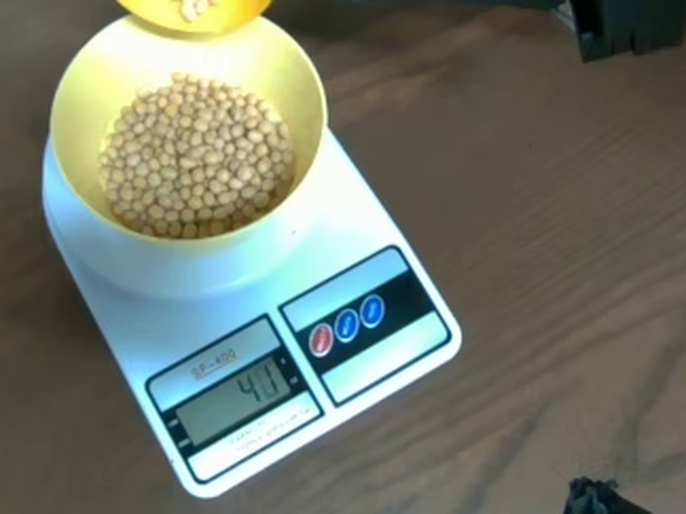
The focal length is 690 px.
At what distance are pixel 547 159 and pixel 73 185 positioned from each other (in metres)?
0.26

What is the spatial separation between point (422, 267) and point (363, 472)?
4.33 inches

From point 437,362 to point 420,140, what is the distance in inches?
5.08

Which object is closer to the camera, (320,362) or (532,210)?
(320,362)

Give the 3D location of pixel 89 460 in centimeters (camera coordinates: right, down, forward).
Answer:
(-12.2, 9.8, 31.4)

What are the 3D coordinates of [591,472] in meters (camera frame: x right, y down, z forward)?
(0.116, 0.103, 0.341)

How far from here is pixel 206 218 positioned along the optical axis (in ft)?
1.04

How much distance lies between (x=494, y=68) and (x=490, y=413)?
0.20m

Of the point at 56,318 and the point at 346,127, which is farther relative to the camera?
the point at 346,127

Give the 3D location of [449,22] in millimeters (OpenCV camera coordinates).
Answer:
(61, -139, 428)

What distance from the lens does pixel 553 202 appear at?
1.286ft

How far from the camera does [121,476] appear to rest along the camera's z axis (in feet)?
1.03

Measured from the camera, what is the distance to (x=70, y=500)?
1.007 ft

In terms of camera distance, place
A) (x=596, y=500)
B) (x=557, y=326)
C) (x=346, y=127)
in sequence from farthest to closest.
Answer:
(x=346, y=127), (x=557, y=326), (x=596, y=500)

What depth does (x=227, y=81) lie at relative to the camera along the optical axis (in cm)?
34.3

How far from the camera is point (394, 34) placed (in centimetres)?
42.1

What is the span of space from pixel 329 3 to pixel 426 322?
8.21 inches

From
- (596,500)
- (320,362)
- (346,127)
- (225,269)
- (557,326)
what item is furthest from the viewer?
(346,127)

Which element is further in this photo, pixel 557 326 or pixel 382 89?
pixel 382 89

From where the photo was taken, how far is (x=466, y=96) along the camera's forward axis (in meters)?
0.41

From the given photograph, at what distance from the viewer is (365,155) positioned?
15.35 inches

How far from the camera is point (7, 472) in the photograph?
0.31 m

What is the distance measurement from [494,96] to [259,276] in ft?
0.60
